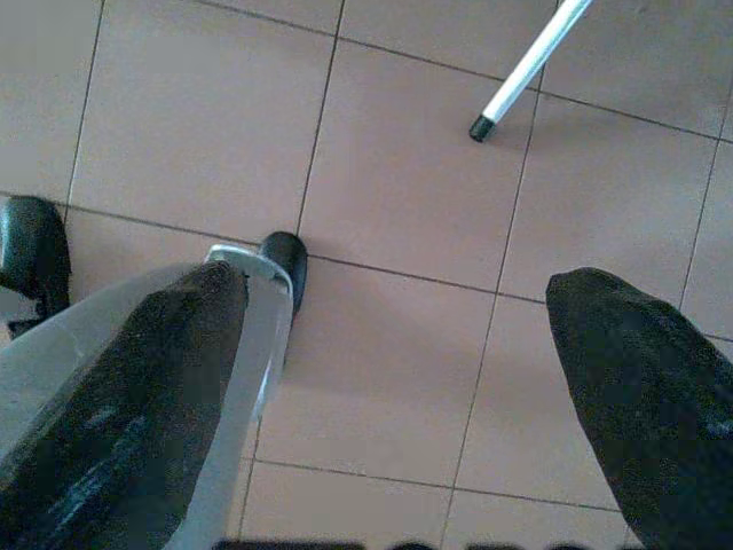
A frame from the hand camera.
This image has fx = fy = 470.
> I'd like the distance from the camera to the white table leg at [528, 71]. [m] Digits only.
0.563
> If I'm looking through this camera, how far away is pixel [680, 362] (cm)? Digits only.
6.5
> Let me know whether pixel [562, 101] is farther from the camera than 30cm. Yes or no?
Yes.
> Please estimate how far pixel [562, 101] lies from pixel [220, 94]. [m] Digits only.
0.471
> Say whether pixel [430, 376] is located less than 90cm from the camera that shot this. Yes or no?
Yes.
